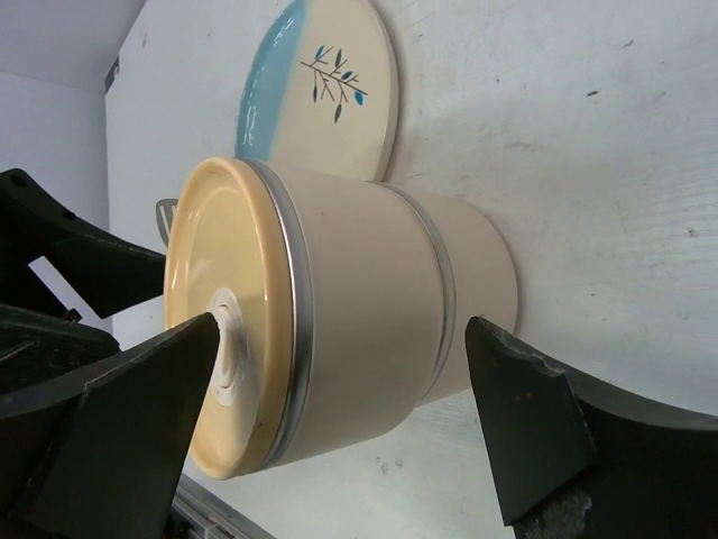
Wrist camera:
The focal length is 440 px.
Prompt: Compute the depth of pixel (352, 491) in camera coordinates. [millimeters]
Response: That's 320 millimeters.

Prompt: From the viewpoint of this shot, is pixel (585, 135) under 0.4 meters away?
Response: Yep

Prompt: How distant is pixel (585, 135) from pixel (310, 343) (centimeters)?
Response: Just about 15.7 centimeters.

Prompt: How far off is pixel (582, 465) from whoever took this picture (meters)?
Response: I'd estimate 0.072 meters.

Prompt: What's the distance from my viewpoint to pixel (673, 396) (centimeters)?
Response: 17.2 centimeters.

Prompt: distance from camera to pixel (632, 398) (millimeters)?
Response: It's 81 millimeters away.

